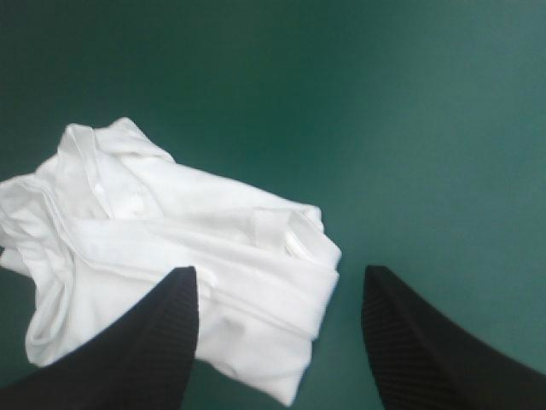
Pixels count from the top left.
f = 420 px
**Question:** Check which of the spot at pixel (168, 246) and the spot at pixel (509, 316) is farther from the camera.
**Answer:** The spot at pixel (168, 246).

**Question:** camera to the spot at pixel (87, 121) distance pls
**Answer:** It's roughly 39.2cm from the lens.

**Question:** Of the spot at pixel (287, 56) and the spot at pixel (148, 371), which lies nearer to the camera?
**Answer:** Pretty sure it's the spot at pixel (148, 371).

**Question:** How far are the spot at pixel (509, 316) and the spot at pixel (16, 283) from each other?
**Answer:** Around 39.4cm, point to point.

**Question:** Which is nearest the camera out of the spot at pixel (502, 181) and the spot at pixel (16, 283)?
**Answer:** the spot at pixel (502, 181)

**Question:** What is the direct line distance between the spot at pixel (502, 181) and the spot at pixel (87, 121)?
**Answer:** Around 34.9cm.

